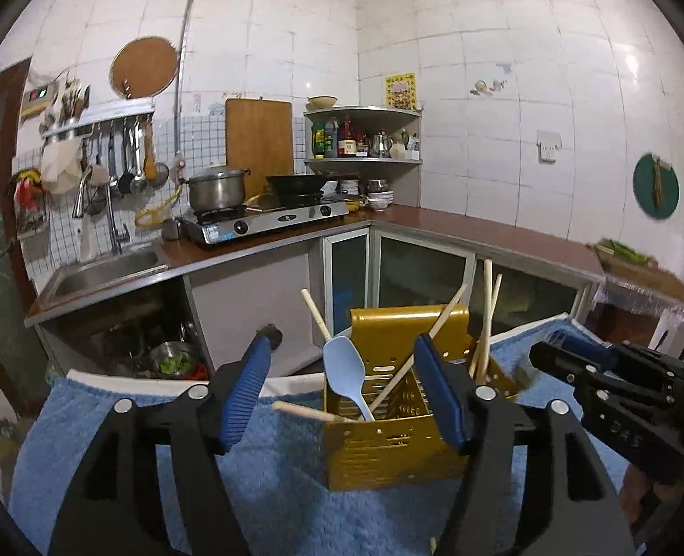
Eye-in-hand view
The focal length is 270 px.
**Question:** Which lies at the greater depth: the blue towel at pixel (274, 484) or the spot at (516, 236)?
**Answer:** The spot at (516, 236)

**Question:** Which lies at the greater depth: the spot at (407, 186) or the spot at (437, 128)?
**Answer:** The spot at (407, 186)

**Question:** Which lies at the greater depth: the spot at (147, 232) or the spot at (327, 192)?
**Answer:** The spot at (327, 192)

